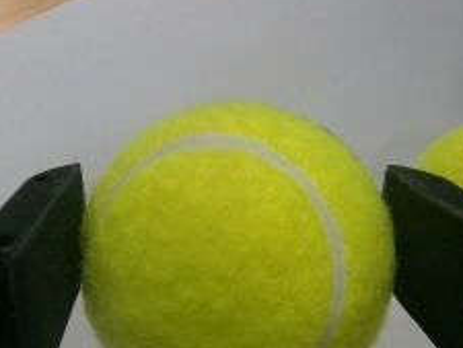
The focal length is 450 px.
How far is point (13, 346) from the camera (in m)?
0.079
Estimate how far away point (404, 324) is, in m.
0.228
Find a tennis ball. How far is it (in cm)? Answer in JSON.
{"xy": [237, 248], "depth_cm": 8.0}
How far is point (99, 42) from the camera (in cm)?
32.6
